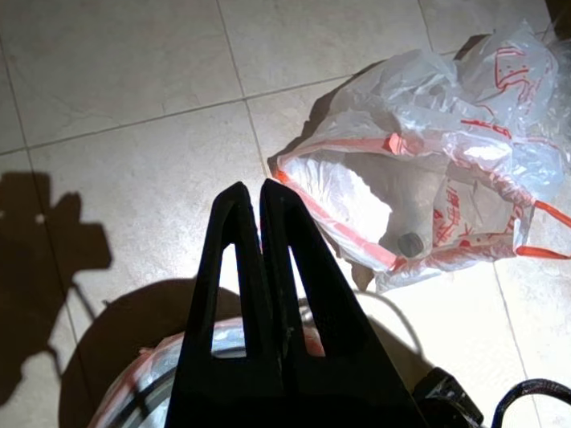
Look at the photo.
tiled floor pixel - 112,47
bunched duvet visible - no
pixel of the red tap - no red tap in view
